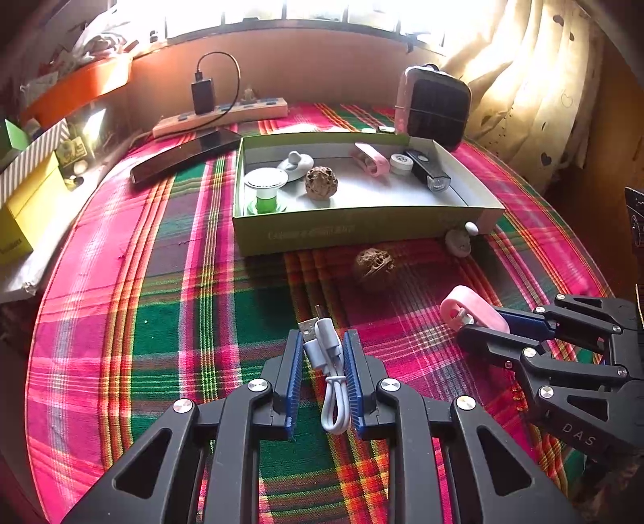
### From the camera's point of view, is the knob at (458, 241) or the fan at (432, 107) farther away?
The fan

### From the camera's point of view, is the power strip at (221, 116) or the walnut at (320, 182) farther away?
The power strip

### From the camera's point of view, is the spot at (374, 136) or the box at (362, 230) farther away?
The spot at (374, 136)

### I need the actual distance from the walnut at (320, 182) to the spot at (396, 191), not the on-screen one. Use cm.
8.9 cm

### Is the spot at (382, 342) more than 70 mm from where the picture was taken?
Yes

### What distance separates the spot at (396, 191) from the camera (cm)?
24.0 cm

